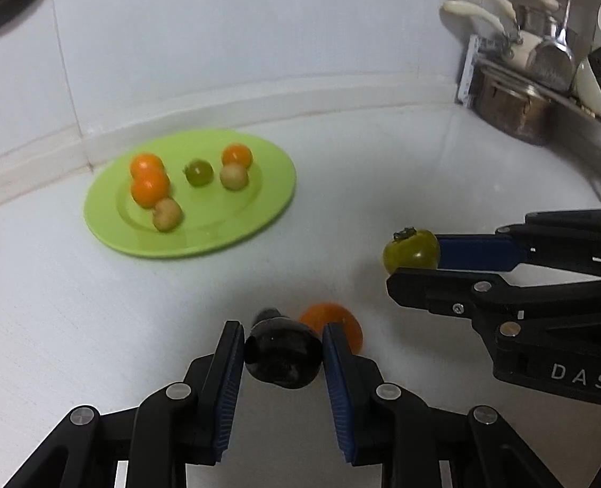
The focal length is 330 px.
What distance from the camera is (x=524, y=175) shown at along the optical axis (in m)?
0.41

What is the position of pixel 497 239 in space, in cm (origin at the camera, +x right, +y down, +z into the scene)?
(9.7, -0.3, 13.9)

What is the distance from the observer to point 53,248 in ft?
0.83

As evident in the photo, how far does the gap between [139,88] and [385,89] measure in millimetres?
400

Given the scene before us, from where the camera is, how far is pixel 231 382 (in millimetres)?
87

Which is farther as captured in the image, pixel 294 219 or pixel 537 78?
pixel 537 78

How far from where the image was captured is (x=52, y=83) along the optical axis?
27.4 centimetres

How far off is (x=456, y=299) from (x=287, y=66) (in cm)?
42.2

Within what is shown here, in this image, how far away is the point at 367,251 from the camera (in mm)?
272

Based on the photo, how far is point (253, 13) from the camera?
1.140 feet

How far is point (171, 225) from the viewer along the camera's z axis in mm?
263

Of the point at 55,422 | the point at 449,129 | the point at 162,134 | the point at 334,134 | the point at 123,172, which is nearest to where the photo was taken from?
the point at 55,422

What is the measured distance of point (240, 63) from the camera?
1.279ft

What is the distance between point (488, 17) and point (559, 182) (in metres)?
0.32

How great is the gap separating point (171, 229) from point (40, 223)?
17.5 cm

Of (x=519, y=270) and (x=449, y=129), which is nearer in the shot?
(x=519, y=270)

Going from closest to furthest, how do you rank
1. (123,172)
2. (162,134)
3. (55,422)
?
(55,422)
(123,172)
(162,134)

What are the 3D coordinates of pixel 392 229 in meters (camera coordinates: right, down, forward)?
(0.085, -0.013, 0.293)

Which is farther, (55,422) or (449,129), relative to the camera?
(449,129)

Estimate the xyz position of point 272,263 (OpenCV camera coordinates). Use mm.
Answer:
(-22, 15, 257)

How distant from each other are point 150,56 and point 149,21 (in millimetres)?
46

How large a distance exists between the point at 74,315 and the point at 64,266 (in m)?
0.06

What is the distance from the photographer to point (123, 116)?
35.5 centimetres
